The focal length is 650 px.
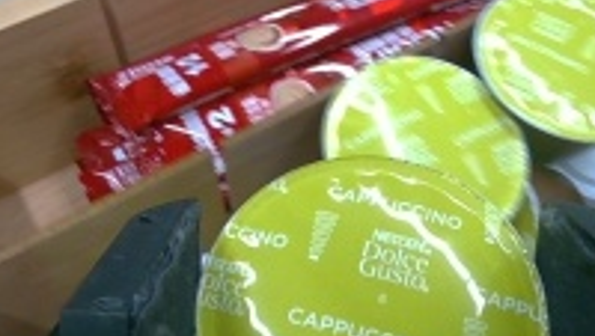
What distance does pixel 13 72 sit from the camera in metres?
0.193

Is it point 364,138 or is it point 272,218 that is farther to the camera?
point 364,138

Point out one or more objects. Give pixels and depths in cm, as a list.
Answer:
- round green-lidded cappuccino capsule (367, 328): 7.8 cm

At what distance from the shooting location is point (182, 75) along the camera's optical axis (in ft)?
0.623

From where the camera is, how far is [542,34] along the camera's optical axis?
17.7 cm

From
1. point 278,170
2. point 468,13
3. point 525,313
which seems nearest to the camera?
point 525,313

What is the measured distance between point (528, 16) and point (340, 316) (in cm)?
13.1

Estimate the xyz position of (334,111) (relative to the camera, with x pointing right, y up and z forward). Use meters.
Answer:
(0.009, 0.014, 0.162)

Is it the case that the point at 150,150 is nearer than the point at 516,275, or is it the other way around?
the point at 516,275

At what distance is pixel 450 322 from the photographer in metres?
0.078

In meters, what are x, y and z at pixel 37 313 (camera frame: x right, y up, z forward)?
(-0.065, -0.037, 0.162)

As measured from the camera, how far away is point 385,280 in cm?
8.1

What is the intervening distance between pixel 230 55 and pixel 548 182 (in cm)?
10.0

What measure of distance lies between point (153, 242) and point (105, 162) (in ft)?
0.419

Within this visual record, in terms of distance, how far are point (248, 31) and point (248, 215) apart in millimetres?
126

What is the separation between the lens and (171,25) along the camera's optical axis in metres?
0.214

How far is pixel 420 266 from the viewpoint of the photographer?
0.269 ft

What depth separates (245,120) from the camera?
0.192m
